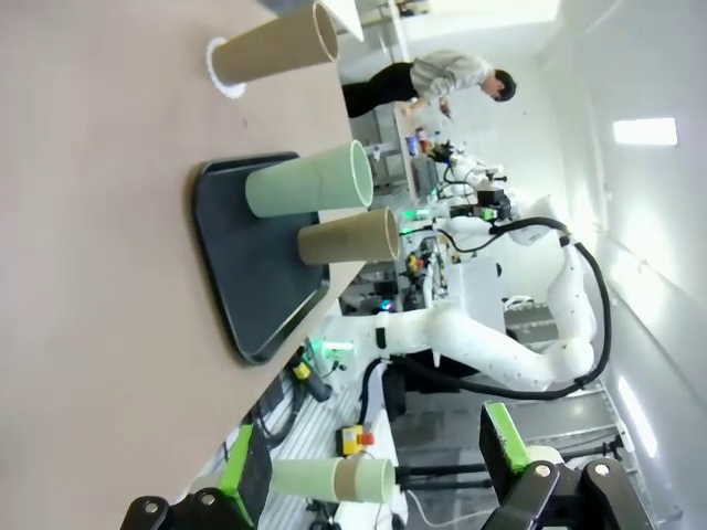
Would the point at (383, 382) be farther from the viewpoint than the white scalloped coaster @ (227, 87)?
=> Yes
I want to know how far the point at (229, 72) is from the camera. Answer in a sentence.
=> The point at (229, 72) appears at a camera distance of 47.6 cm.
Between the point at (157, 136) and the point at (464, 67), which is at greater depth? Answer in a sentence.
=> For the point at (157, 136) versus the point at (464, 67), the deeper object is the point at (464, 67).
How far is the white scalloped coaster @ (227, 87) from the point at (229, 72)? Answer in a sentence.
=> The Euclidean distance from the white scalloped coaster @ (227, 87) to the point at (229, 72) measures 3.1 cm.
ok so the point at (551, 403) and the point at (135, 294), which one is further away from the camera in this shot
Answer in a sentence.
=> Of the two, the point at (551, 403) and the point at (135, 294), the farther is the point at (551, 403).
